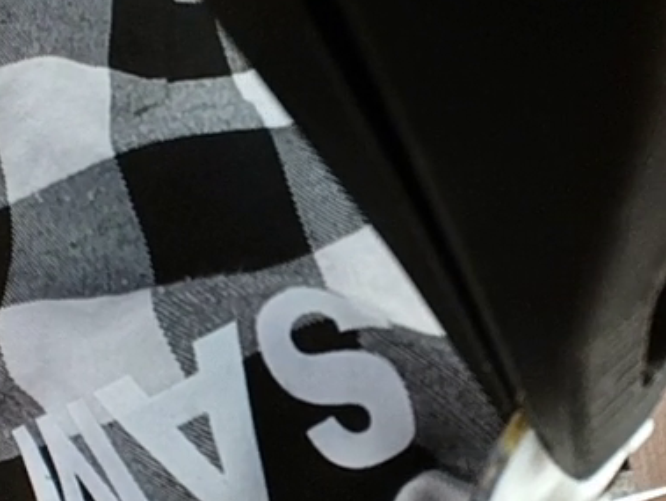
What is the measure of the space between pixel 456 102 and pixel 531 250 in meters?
0.01

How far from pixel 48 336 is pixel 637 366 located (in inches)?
4.98

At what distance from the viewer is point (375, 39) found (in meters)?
0.03

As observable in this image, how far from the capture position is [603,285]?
38 mm

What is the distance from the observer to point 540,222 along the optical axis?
0.112 ft

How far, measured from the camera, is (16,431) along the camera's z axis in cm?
12.5

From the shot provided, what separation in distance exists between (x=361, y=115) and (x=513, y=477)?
4.6 cm

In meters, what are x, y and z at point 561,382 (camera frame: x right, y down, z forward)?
(0.020, 0.011, 0.048)

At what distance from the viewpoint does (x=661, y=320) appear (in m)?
0.06

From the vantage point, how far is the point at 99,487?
11.9cm

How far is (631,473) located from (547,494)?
0.468ft

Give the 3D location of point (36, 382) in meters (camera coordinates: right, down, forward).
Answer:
(-0.072, 0.031, 0.128)

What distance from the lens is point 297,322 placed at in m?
0.13

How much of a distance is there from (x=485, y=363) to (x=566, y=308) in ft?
0.07

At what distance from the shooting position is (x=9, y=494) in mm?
121

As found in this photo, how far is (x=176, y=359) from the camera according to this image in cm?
13.0

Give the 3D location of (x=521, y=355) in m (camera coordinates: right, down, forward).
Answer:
(0.016, 0.009, 0.048)
